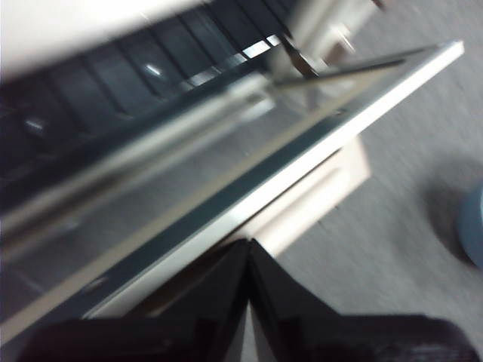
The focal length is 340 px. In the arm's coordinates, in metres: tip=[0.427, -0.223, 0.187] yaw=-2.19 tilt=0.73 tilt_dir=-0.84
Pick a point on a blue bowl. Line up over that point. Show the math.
Blue bowl: pixel (470, 216)
Spot straight below the gripper: (208, 287)
Error right in the image ~ 0.264 m
Error up in the image ~ 0.071 m
Image right, in the arm's axes = (cos(yaw), sin(yaw)) = (cos(-2.19), sin(-2.19)) = (-0.580, -0.814)
Image up, in the arm's axes = (-sin(yaw), cos(yaw)) = (0.814, -0.580)
Move = error right * image right + error up * image up = 0.264 * (-0.580, -0.814) + 0.071 * (0.814, -0.580) = (-0.095, -0.256) m
New position = tip + move = (0.427, -0.223) + (-0.095, -0.256) = (0.332, -0.479) m
Distance to move = sqrt((-0.095)**2 + (-0.256)**2) = 0.273 m
Lined up before moving (within 0.02 m)? 0.273 >= 0.02, so no
